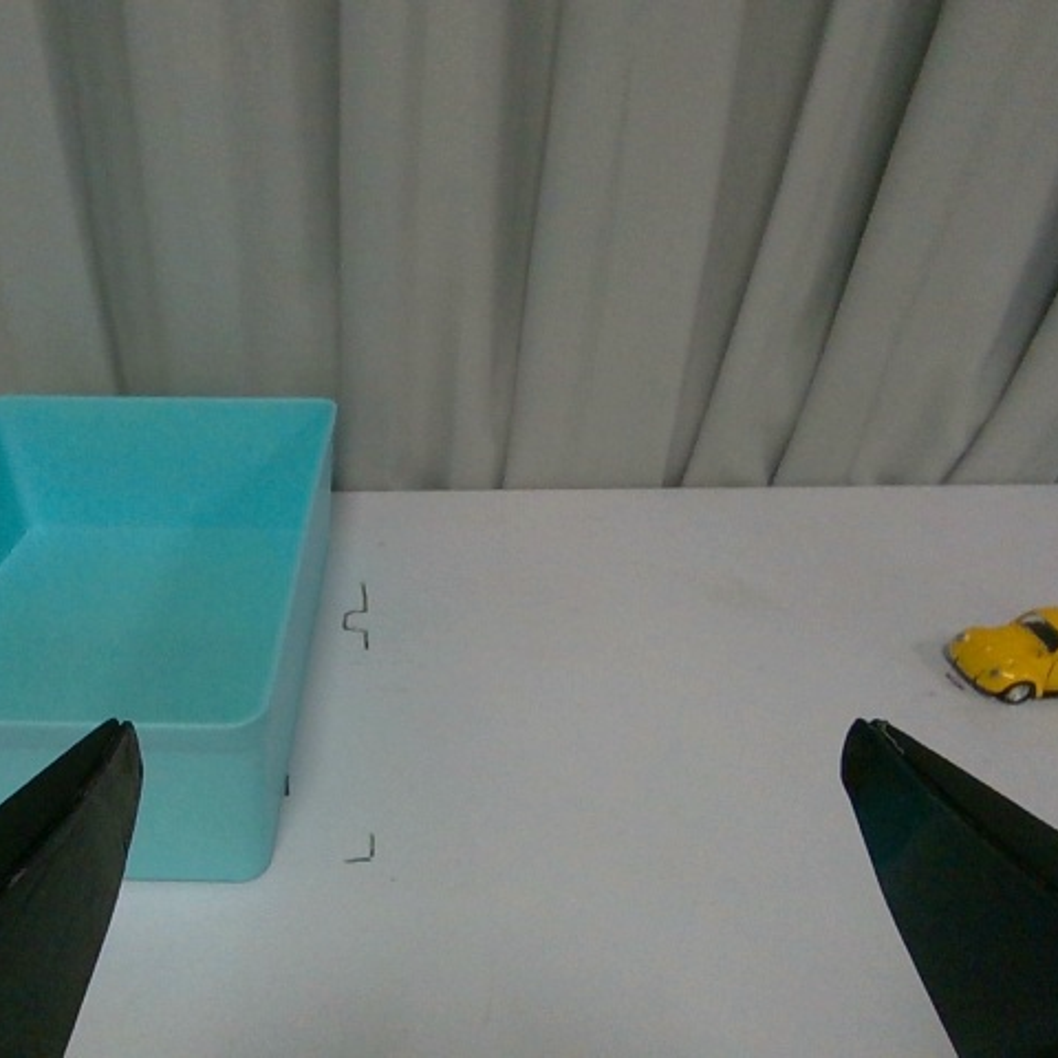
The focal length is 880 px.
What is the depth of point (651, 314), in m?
0.588
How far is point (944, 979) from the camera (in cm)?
8.6
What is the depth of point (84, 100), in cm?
51.4
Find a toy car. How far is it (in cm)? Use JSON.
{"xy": [1034, 653], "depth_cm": 46.3}
